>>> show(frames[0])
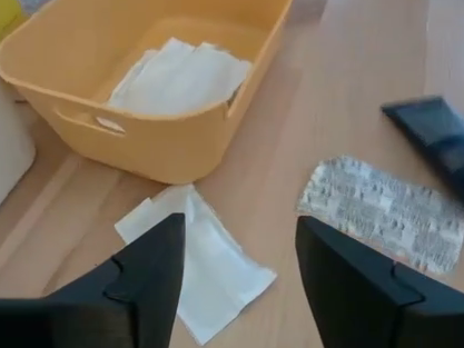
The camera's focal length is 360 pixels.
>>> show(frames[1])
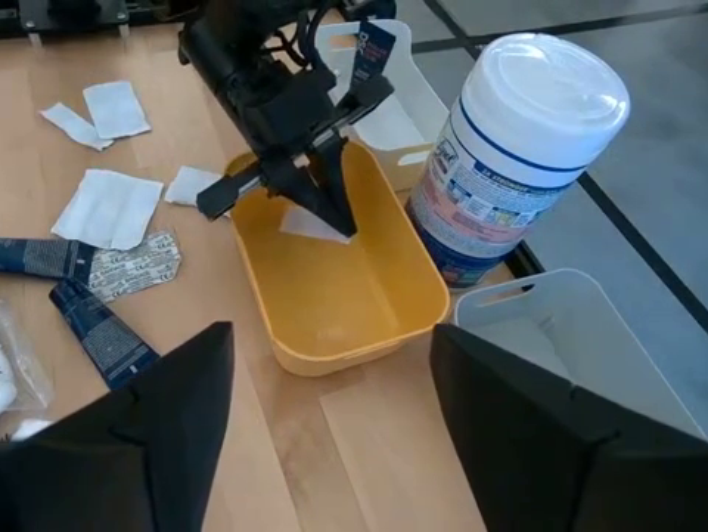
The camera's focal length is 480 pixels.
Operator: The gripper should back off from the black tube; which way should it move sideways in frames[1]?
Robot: right
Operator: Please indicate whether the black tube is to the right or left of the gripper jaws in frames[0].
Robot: right
